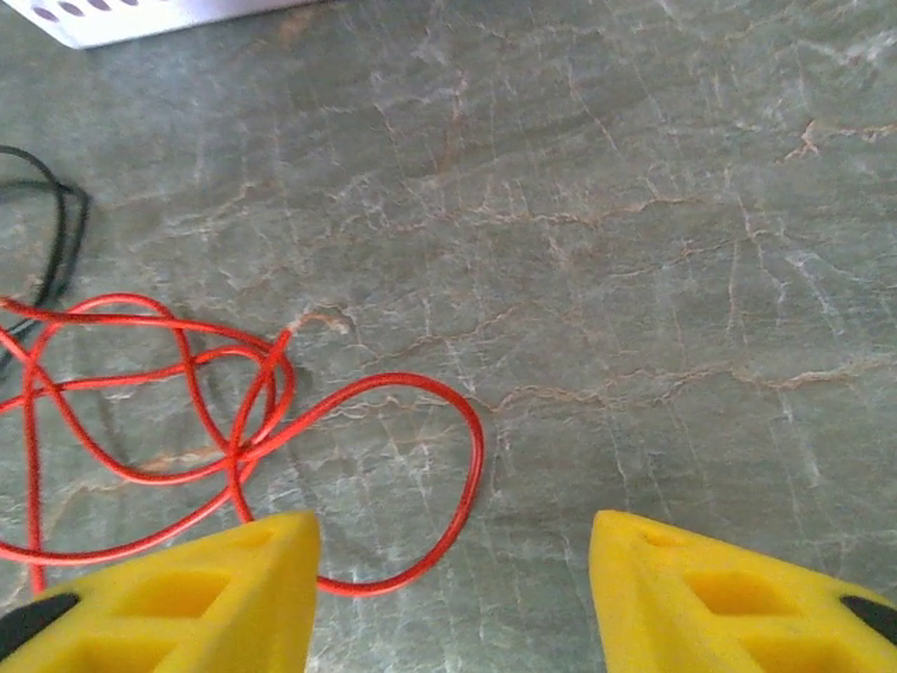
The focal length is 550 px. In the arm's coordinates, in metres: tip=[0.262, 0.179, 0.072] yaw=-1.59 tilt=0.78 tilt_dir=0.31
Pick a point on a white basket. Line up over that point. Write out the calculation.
White basket: at (81, 24)
Spot straight below the gripper: (523, 519)
Offset right in the picture: about -0.181 m
Offset up in the picture: about 0.201 m
Picture right, in the arm's axes = (cos(yaw), sin(yaw)) = (cos(-1.59), sin(-1.59)) = (-0.019, -1.000)
Picture up, in the arm's axes = (-sin(yaw), cos(yaw)) = (1.000, -0.019)
Move = offset right * picture right + offset up * picture up = -0.181 * (-0.019, -1.000) + 0.201 * (1.000, -0.019) = (0.204, 0.177) m
Goal = tip + move = (0.262, 0.179) + (0.204, 0.177) = (0.466, 0.356) m
Length of the move = sqrt(0.204^2 + 0.177^2) = 0.270 m
Lined up before the move (within 0.02 m)? 0.270 >= 0.02, so no
